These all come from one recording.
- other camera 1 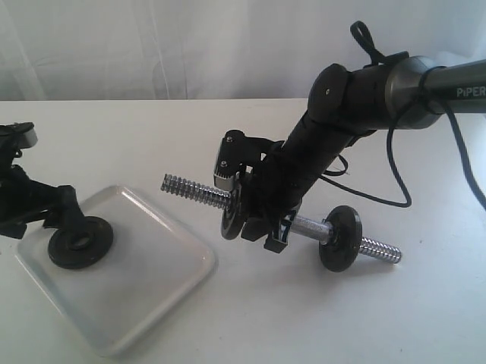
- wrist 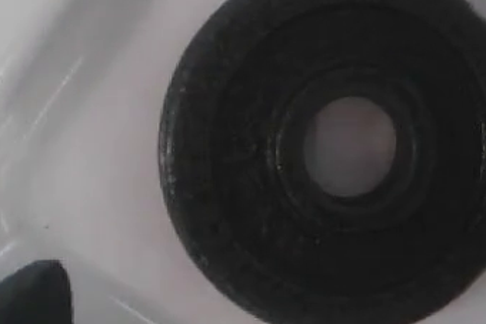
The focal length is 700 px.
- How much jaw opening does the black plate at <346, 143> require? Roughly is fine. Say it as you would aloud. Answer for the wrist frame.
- nine centimetres
